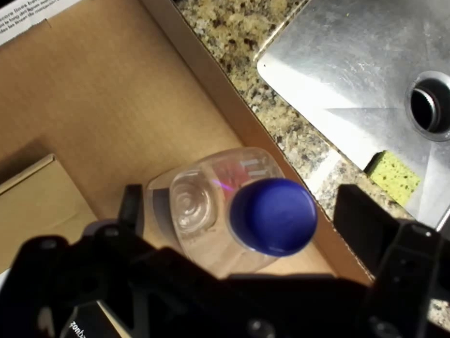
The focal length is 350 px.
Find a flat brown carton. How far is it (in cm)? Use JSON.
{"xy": [9, 232], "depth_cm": 25.8}
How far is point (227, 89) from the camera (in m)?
0.295
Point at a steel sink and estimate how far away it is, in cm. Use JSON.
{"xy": [347, 81], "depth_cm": 53.6}
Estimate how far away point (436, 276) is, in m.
0.090
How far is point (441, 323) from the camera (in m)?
0.343
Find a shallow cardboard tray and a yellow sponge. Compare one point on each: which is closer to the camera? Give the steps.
Shallow cardboard tray: pixel (96, 76), depth: about 30.7 cm
Yellow sponge: pixel (393, 178), depth: about 51.3 cm
Compare the depths: 30.7 < 51.3
Closer: shallow cardboard tray
